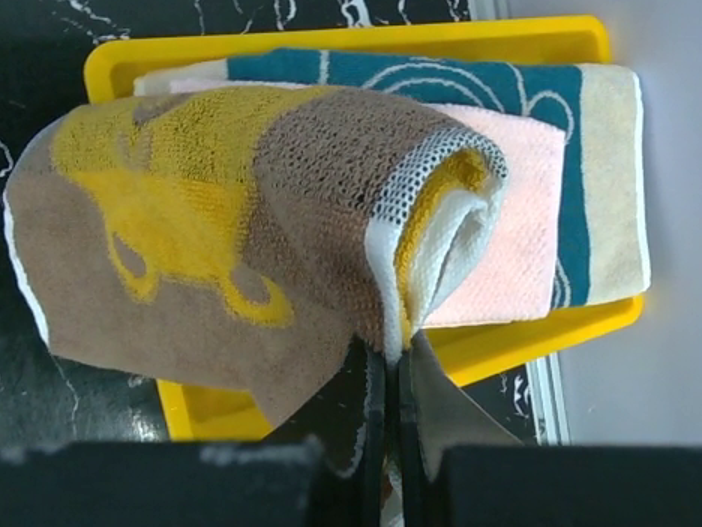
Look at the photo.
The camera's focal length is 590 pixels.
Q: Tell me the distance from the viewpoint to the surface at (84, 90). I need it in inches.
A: roughly 14.6 in
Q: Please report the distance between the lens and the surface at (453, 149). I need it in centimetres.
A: roughly 11.8 cm
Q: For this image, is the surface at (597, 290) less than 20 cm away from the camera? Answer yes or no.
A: no
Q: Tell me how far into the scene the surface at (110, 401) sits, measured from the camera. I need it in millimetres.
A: roughly 383 mm
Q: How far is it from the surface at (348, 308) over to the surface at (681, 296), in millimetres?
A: roughly 401 mm
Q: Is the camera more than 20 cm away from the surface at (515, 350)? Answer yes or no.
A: yes
